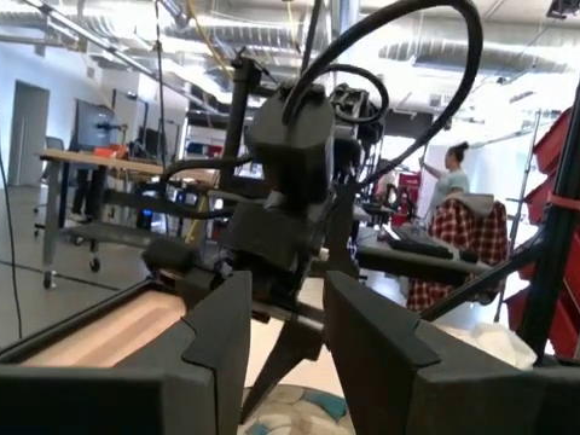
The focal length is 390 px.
What distance separates the surface at (313,144) from the camera?
0.8 feet.
What distance separates the surface at (251,367) from the camera?
1.7 feet.
What distance separates the surface at (4,309) from the camera?
7.4 feet.
What distance separates the surface at (428,30) from the camera?
14.2 feet.
